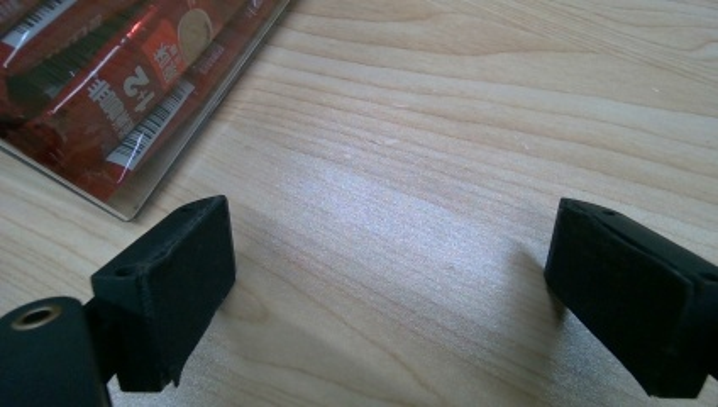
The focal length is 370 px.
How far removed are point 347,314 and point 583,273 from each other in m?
0.055

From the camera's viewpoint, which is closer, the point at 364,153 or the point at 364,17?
the point at 364,153

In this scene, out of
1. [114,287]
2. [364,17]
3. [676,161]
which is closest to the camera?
[114,287]

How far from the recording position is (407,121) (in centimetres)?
12.3

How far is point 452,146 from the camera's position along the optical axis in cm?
11.8

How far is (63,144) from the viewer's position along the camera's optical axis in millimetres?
78

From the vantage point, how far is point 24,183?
0.367 feet

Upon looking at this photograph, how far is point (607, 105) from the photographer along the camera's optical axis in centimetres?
12.6

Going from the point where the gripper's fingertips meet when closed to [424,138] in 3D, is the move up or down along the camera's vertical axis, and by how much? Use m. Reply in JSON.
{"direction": "up", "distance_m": 0.028}

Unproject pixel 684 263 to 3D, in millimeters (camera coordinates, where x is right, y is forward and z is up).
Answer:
(54, 60, -10)

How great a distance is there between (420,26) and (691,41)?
0.104 metres

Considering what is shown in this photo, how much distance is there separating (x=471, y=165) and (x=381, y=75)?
0.152 feet

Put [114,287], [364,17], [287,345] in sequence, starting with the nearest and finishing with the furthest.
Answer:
[114,287], [287,345], [364,17]

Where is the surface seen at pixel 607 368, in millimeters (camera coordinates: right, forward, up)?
(61, 90, -41)

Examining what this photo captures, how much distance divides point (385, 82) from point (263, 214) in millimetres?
63

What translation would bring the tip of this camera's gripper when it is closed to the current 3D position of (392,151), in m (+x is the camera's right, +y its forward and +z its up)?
(0.002, 0.005, 0.023)

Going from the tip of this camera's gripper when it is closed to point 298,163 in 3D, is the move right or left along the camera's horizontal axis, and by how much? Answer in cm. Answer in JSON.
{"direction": "left", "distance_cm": 2.7}

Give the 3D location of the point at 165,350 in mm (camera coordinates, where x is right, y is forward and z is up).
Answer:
(-33, 62, -25)

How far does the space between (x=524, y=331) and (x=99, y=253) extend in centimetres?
11.7

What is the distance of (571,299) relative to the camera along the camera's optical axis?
0.083 m

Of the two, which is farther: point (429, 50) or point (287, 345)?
point (429, 50)

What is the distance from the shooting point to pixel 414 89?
0.423ft

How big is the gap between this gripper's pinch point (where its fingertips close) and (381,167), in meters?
0.018

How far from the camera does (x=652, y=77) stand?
0.133m

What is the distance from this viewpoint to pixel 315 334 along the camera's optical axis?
0.304ft

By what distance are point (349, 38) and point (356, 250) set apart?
85 millimetres

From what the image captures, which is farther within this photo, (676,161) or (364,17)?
(364,17)
